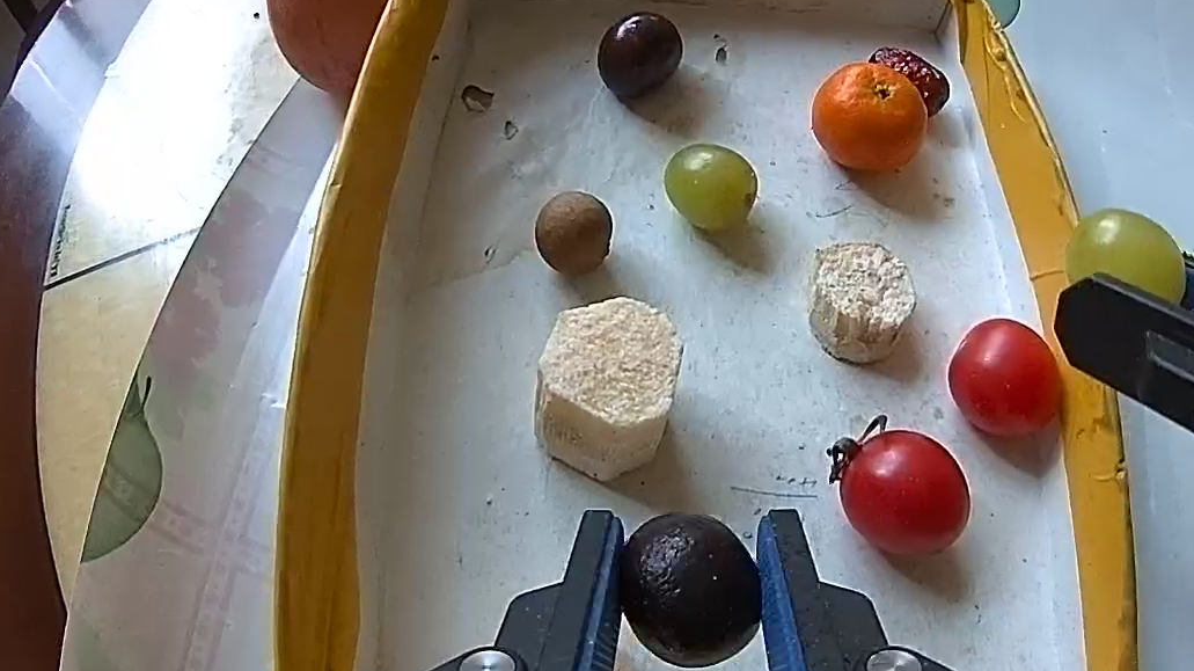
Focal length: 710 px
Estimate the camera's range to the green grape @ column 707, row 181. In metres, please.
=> Close to 0.194 m.
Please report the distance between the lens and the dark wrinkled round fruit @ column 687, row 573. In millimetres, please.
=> The dark wrinkled round fruit @ column 687, row 573 sits about 110 mm away.
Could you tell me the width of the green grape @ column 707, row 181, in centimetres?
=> Around 2.6 cm across.
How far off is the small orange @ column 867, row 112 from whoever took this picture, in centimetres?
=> About 19.8 cm from the camera.
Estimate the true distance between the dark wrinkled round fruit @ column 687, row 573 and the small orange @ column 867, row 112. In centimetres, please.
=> Around 14.8 cm, point to point.
